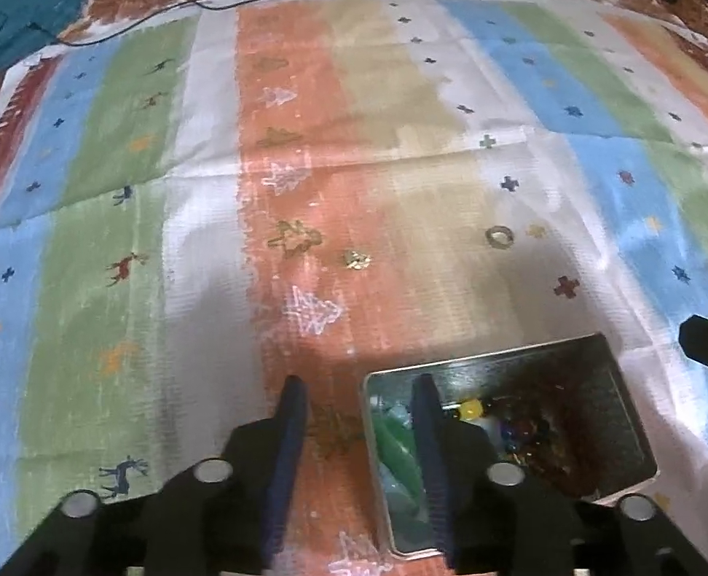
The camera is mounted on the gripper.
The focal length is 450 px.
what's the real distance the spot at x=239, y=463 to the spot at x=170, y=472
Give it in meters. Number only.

0.188

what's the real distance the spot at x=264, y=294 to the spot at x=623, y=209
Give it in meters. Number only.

0.329

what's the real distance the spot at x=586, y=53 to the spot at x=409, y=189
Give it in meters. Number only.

0.440

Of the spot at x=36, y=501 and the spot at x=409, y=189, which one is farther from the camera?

spot at x=409, y=189

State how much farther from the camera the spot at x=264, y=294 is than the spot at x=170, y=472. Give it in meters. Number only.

0.071

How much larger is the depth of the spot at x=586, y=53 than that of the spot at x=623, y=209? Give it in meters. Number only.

0.179

